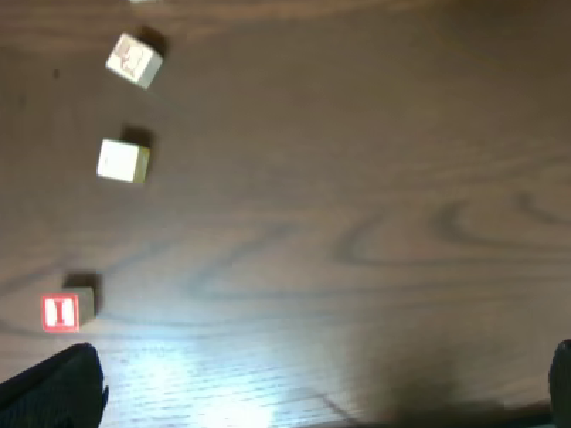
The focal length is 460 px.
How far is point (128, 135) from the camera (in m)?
0.41
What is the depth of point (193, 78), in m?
0.41
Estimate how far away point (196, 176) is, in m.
0.41
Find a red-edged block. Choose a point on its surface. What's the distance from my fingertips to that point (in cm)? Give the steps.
Where the fingertips would meet: at (317, 378), depth ≈ 9.5 cm
Red-edged block: at (60, 305), depth ≈ 38.1 cm
Ahead = object depth - fingertip depth = 38.1 - 9.5 = 28.6 cm
Right of the fingertips ≈ -21.5 cm
Down from the fingertips ≈ 4.5 cm
Straight-line distance = √(ahead² + right² + down²) = √(28.6² + (-21.5)² + 4.5²) = 36.1 cm
